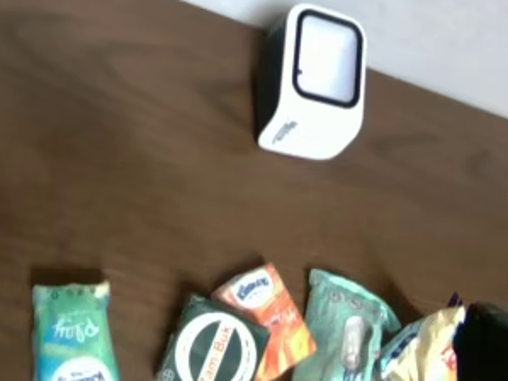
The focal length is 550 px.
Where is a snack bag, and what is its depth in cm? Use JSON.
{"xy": [257, 293], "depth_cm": 41.2}
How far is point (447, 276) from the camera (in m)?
0.530
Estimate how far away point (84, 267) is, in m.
0.399
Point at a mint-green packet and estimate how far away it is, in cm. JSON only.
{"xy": [352, 318], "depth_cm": 42.3}
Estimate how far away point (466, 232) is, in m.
0.567
